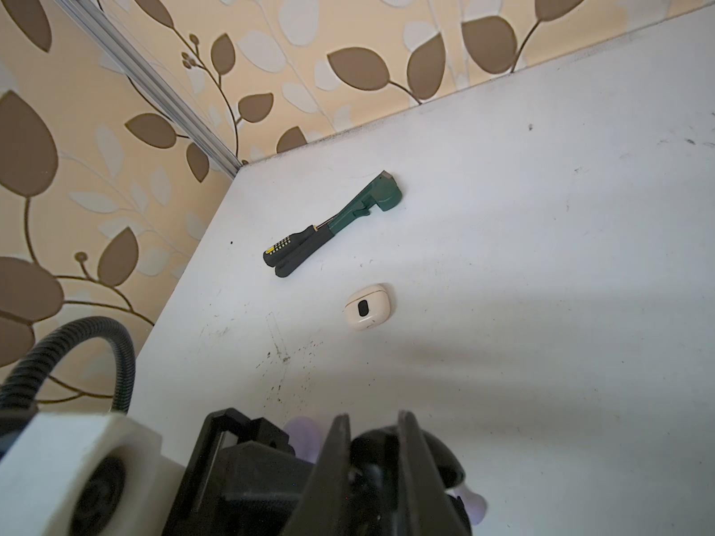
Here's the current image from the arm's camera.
Find out if the surface at 50,416 is farther than 6.2 centimetres from the camera
Answer in JSON.
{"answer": true}
Find out if the surface at 532,427 is farther than 50 centimetres from the camera
Answer in JSON.
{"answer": false}
Find out if the surface at 50,111 is farther than 90 centimetres from the camera
Answer in JSON.
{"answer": false}
Find out if the surface at 435,311 is farther than 20 centimetres from the camera
Answer in JSON.
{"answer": true}
Find out if the surface at 631,117 is farther than 70 centimetres from the camera
Answer in JSON.
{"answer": false}
Find out if the surface at 462,328 is farther than 70 centimetres from the camera
Answer in JSON.
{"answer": false}
